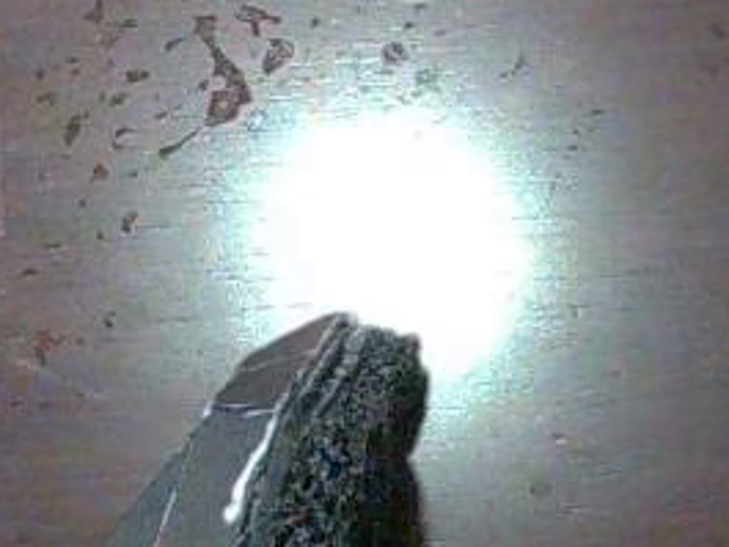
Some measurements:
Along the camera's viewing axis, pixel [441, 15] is 14 cm out.
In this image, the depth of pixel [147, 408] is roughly 12 cm.
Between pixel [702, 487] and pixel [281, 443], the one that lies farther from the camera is pixel [702, 487].
